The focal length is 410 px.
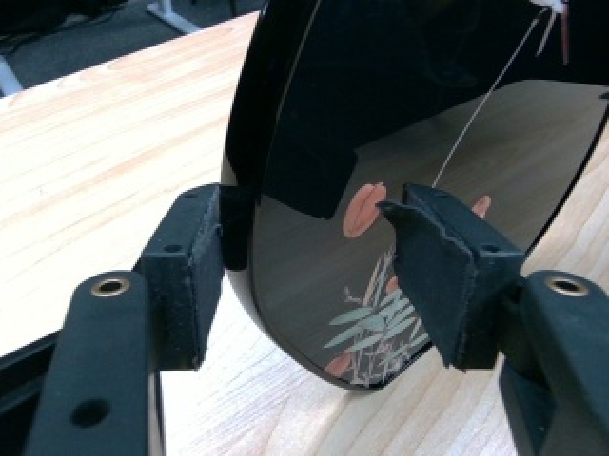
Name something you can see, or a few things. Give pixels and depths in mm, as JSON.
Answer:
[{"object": "tray", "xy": [413, 94], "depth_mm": 99}]

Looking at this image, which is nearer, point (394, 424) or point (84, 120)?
point (394, 424)

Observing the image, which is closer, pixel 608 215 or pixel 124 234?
pixel 124 234

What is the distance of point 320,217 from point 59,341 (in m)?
0.061

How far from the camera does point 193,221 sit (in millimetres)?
85

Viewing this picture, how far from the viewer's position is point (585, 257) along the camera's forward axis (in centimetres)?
25.1

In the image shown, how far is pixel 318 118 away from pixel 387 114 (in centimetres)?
1.9

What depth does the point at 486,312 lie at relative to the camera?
80mm

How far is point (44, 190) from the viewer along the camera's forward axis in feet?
0.863

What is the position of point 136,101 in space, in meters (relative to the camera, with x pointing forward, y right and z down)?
(0.336, -0.140, -0.105)

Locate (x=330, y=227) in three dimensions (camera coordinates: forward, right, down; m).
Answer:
(0.104, 0.006, 0.000)

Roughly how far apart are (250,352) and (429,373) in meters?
0.086

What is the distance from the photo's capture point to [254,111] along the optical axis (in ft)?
0.269

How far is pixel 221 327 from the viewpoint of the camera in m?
0.207

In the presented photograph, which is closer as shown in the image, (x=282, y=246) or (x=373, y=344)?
(x=282, y=246)

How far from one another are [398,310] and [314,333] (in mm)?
47

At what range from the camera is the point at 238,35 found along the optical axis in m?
0.424

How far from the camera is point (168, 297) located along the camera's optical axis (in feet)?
0.252
